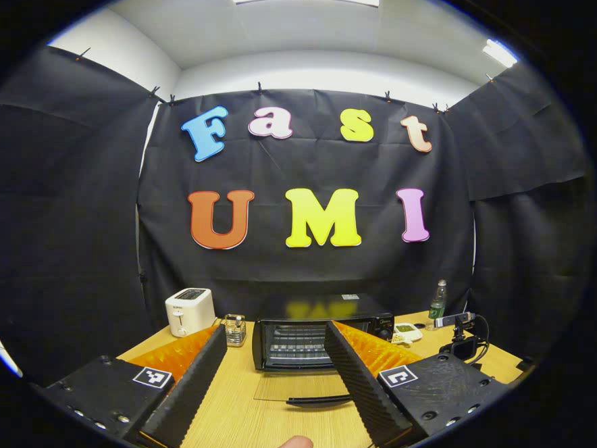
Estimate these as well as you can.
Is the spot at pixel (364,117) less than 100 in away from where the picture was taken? Yes.
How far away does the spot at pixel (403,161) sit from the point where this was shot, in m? About 0.977 m.
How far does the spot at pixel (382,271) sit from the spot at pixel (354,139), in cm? About 73.6 cm.
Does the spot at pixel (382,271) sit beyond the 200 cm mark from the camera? No.
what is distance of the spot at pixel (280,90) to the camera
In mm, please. About 1000 mm.
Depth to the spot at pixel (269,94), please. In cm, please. About 99.3 cm.
